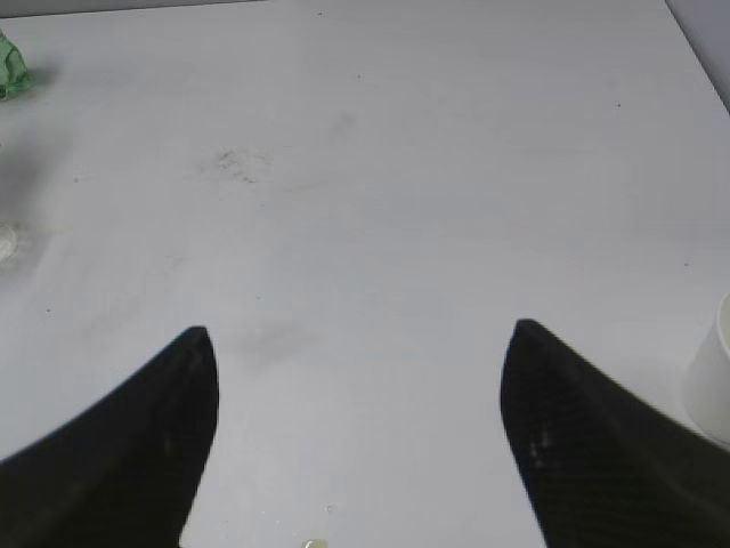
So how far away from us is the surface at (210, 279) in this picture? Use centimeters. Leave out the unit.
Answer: 40.5
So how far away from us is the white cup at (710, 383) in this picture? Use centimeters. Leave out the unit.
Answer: 29.7
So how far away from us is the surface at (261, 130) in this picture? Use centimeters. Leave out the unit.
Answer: 50.5
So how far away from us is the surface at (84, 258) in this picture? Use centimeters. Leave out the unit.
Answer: 42.7
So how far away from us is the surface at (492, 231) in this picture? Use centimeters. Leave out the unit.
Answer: 41.4
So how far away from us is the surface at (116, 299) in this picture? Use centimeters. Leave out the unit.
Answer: 40.0
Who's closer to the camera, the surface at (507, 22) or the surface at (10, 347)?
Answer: surface at (10, 347)
